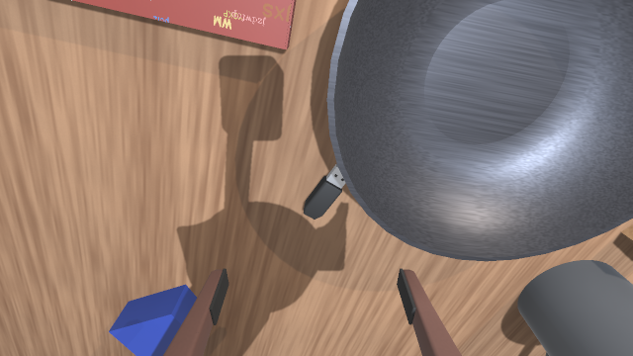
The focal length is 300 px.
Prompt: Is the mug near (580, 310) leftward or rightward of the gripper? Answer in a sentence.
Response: Aligning the TCP with the mug near (580, 310) requires a shift to the right.

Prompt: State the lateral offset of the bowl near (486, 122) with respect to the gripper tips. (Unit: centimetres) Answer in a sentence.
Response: Centering the tool tip on the bowl near (486, 122) calls for a sideways translation of 10.4 centimetres to the right.

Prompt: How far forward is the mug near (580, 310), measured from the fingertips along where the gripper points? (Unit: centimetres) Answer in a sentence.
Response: Only counting the approach direction, the mug near (580, 310) is forward of the fingertip plane by 5.3 centimetres.

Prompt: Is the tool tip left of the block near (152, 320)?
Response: No.

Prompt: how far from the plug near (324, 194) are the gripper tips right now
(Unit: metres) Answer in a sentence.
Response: Distance from the claw tips to the plug near (324, 194) is estimated at 0.082 metres.

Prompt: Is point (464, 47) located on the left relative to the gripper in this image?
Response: No.

